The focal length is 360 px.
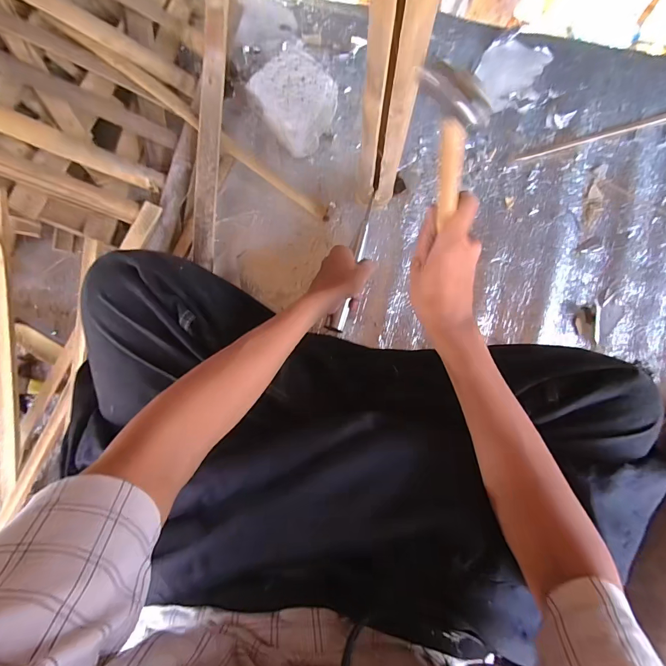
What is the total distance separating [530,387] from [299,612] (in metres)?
0.335

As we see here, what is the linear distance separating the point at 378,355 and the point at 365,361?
21mm

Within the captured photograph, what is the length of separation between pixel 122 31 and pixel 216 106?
195mm

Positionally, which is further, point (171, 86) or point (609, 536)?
point (171, 86)

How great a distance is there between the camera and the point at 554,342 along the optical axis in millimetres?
568

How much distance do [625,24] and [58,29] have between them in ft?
4.865

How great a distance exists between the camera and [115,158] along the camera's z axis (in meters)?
0.550

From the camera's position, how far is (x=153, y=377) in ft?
1.292

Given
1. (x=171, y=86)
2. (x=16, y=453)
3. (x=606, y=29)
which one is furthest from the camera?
(x=606, y=29)

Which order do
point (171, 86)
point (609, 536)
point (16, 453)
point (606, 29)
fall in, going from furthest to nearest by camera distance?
point (606, 29)
point (171, 86)
point (16, 453)
point (609, 536)

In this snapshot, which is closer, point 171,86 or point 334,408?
point 334,408

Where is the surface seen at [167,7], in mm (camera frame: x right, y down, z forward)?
(-284, -558, 616)

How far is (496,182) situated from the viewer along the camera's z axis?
24.21 inches

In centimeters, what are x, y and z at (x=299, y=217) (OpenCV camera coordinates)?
(-5.6, -19.6, 60.9)

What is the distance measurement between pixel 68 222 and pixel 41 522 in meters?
0.518

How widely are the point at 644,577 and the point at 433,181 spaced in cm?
62.9

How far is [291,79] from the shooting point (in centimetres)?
57.4

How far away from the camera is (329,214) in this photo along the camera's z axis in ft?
2.045

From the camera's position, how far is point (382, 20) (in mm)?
322

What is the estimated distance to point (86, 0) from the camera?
583 millimetres

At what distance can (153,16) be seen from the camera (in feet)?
1.985

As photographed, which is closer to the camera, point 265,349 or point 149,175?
point 265,349

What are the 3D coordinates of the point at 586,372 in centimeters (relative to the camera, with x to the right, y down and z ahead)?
(28.0, 4.4, 39.6)
